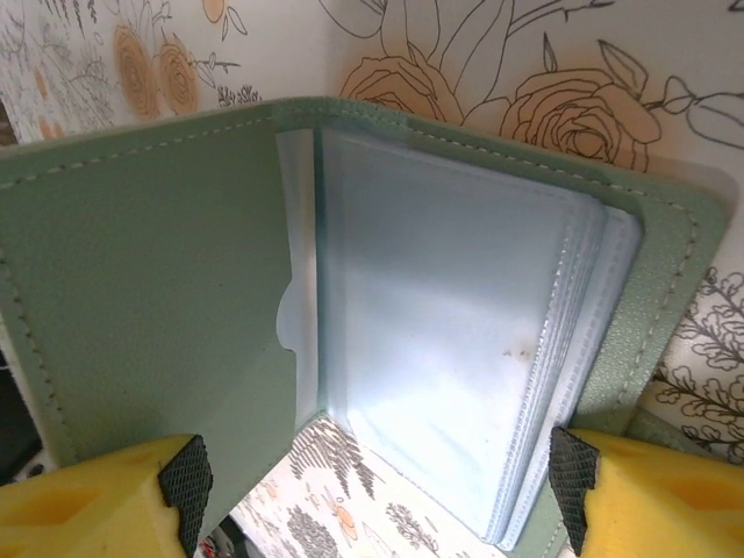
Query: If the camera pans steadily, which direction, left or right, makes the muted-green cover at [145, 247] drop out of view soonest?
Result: Right.
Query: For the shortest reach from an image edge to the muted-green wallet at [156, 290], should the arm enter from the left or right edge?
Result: Left.
